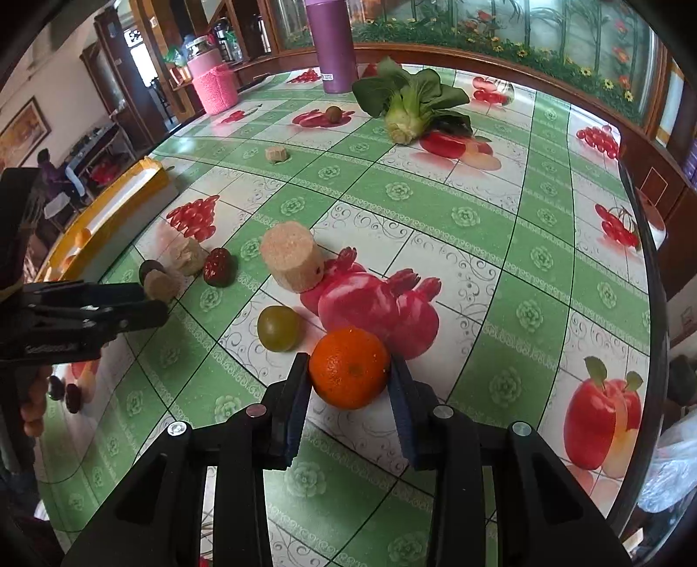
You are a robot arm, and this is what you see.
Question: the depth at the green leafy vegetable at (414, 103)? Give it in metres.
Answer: 0.221 metres

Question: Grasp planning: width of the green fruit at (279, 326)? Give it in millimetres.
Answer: 25 millimetres

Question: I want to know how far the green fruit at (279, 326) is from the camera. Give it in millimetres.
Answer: 137 millimetres

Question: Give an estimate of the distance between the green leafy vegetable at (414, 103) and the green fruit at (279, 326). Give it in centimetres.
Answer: 25.2 centimetres

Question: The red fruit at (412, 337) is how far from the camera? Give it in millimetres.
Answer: 143 millimetres

